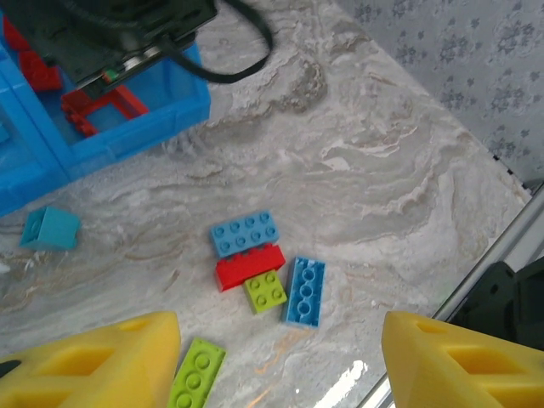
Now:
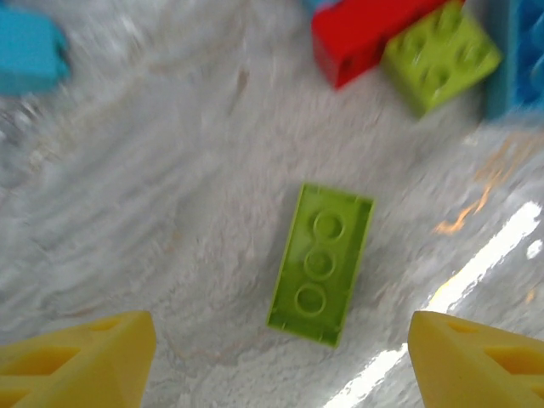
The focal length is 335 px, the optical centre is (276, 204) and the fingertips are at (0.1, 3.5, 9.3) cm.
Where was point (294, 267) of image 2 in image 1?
[181, 382]
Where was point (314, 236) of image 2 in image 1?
[194, 366]
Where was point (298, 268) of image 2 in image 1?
[183, 382]
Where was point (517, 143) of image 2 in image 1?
[292, 334]
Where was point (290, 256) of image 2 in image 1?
[180, 375]
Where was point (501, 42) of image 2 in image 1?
[288, 291]
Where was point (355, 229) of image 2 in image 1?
[215, 365]
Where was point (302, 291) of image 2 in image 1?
[181, 396]
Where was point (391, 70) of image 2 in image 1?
[246, 290]
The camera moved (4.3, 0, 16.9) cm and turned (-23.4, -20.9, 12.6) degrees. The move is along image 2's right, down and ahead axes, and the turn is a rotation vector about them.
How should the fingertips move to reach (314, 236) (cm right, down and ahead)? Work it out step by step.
In image 1: (194, 366)
Lens distortion: small
Corrected for the turn = (194, 366) rotated by (23.4, 20.9, -12.6) degrees = (340, 217)
Shift in x = 340 - 314 = 26 px
Pixels from centre = 340 - 276 = 64 px
Depth = (focal length · move right - pixels from centre · move ahead) / shift = (335 · 4.3 - 64 · 16.9) / 26 = (1440.5 - 1081.6) / 26 = 358.9 / 26 = 13.8 cm
Right of the camera = (x - centre x) · depth / focal length = (314 - 276) · 13.8 / 335 = 1.6 cm
Down from the camera = (y - centre y) · depth / focal length = (236 - 204) · 13.8 / 335 = 1.3 cm
Offset = (right, down, depth) - fingertips = (1.6, 1.3, 13.8) - (0.1, 3.5, 9.3) = (1.5, -2.2, 4.5) cm
Between the fingers? no
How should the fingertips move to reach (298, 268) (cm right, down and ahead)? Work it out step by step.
In image 1: (183, 382)
Lens distortion: small, but the shift is too small to rely on once the turn is undone
Depth ≈ 14.3 cm
Right of the camera = (x - centre x) · depth / focal length = (298 - 276) · 14.3 / 335 = 0.9 cm
Down from the camera = (y - centre y) · depth / focal length = (268 - 204) · 14.3 / 335 = 2.7 cm
Offset = (right, down, depth) - fingertips = (0.9, 2.7, 14.3) - (0.1, 3.5, 9.3) = (0.8, -0.8, 5.0) cm
Between the fingers? no
